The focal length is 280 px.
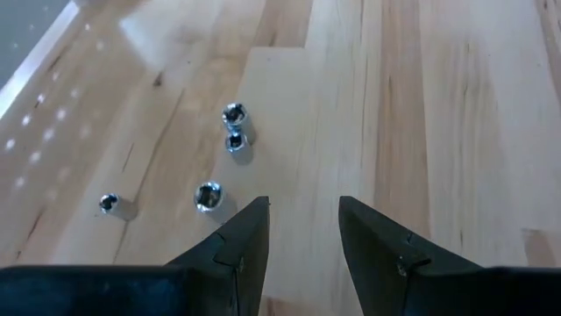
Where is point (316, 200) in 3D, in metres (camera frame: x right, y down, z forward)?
(0.020, 0.024, 0.167)

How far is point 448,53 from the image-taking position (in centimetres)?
20.4

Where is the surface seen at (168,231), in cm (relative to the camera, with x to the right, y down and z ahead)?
(-6.9, 4.3, 17.0)

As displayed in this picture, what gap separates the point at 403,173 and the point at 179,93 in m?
0.172

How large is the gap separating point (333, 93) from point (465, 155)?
0.300 ft

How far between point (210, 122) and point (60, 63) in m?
0.174

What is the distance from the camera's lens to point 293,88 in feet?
0.682

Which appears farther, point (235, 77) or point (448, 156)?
point (235, 77)

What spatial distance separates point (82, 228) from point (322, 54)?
0.205 meters

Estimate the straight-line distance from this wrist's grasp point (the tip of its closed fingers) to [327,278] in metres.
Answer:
0.058

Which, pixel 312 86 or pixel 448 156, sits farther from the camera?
pixel 312 86

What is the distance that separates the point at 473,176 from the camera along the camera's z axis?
0.161 meters

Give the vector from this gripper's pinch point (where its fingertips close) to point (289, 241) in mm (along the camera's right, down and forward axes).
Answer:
(-6, 26, 49)

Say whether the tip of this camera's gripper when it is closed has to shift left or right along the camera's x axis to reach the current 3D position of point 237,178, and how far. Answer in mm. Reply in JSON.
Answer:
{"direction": "left", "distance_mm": 39}

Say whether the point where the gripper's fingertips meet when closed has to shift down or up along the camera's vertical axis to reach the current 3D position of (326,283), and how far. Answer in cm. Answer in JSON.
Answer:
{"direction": "down", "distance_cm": 4.5}

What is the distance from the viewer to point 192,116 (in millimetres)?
209

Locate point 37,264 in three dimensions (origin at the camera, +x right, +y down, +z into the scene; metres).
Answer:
(-0.150, 0.064, 0.172)

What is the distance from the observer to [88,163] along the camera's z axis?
7.94 inches

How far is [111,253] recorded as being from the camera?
16.9cm

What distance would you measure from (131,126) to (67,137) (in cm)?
5.2

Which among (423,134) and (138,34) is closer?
(423,134)

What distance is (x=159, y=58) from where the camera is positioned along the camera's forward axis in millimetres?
243

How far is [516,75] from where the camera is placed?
0.615ft

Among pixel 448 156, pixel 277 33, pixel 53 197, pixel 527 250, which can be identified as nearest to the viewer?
pixel 527 250

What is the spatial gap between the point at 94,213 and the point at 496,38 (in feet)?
1.001

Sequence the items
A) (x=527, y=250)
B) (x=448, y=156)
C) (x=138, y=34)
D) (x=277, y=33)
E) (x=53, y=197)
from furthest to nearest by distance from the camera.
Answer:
(x=138, y=34)
(x=277, y=33)
(x=53, y=197)
(x=448, y=156)
(x=527, y=250)

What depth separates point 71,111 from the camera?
0.228m
